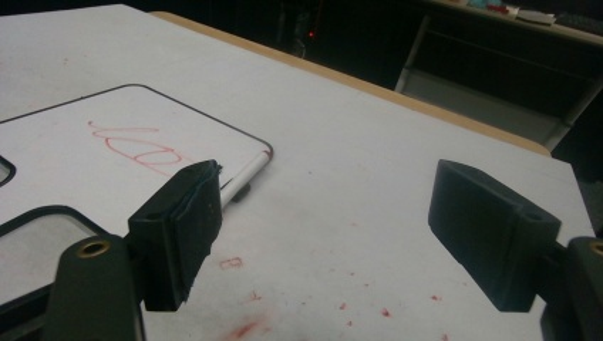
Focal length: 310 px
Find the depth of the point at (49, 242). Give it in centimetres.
19.0 centimetres from the camera.
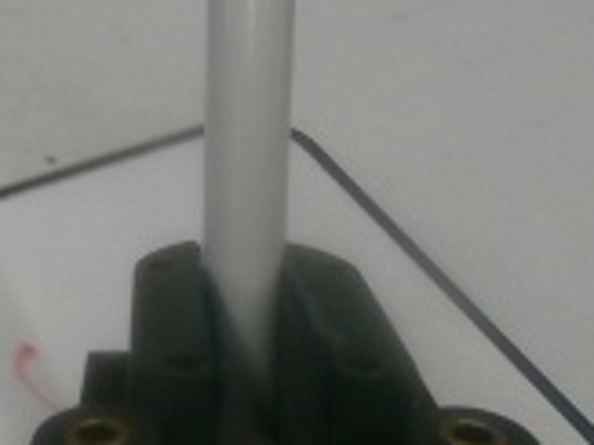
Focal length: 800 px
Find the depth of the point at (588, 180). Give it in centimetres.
21.4 centimetres from the camera.
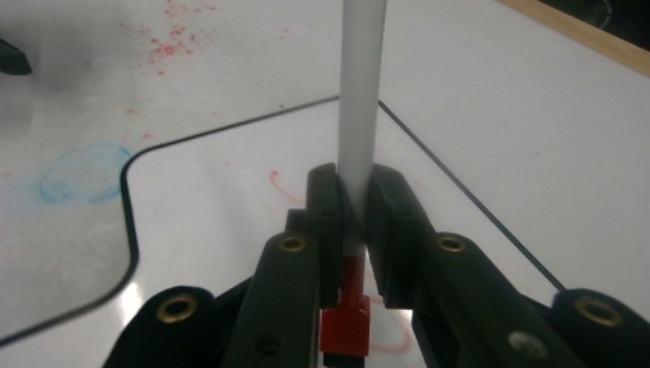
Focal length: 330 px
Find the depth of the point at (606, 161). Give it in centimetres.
19.8 centimetres from the camera.
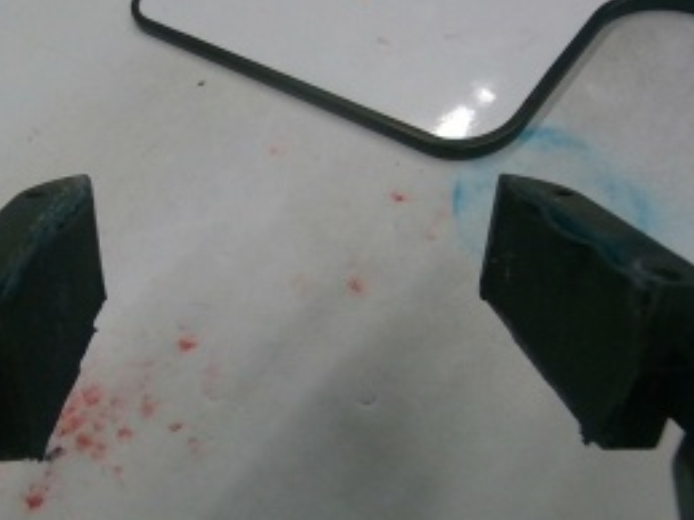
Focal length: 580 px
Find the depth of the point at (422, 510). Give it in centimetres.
12.0 centimetres from the camera.
